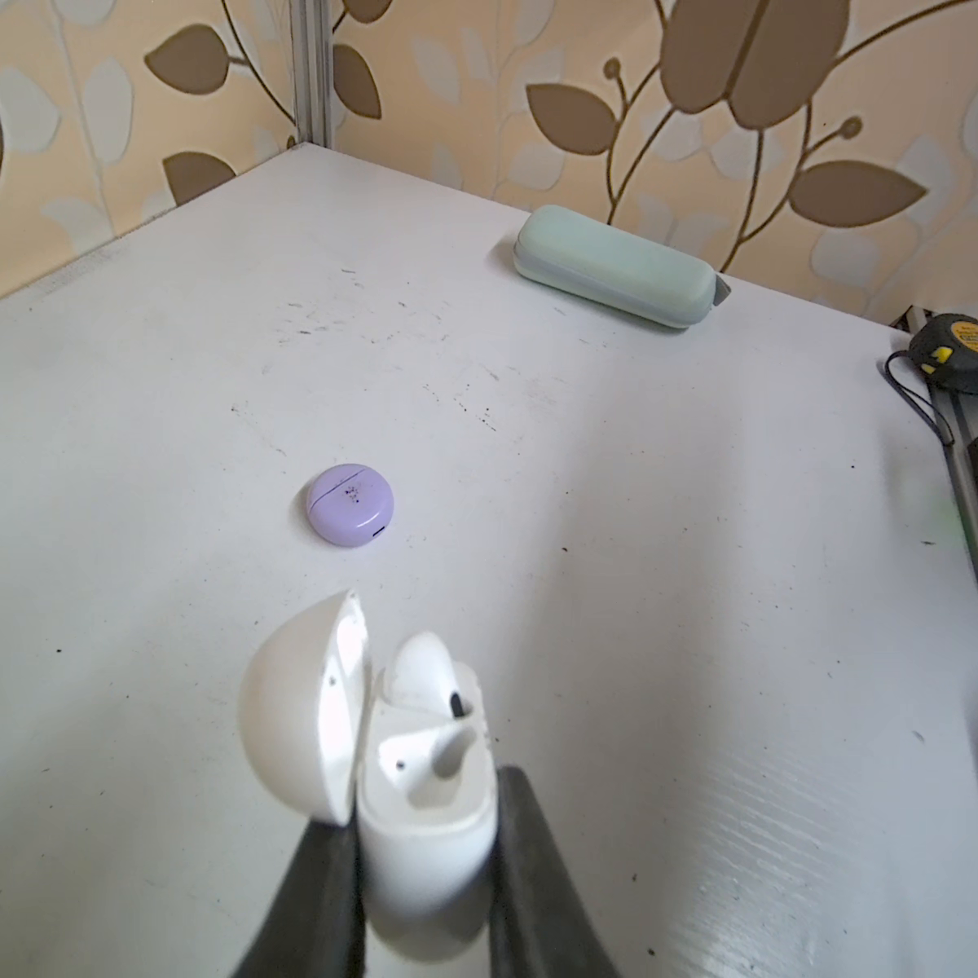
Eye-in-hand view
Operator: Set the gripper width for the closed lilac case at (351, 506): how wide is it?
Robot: 4.9 cm.
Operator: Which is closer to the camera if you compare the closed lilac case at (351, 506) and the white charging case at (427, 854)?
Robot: The white charging case.
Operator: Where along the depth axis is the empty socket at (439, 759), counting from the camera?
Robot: 8.8 cm.
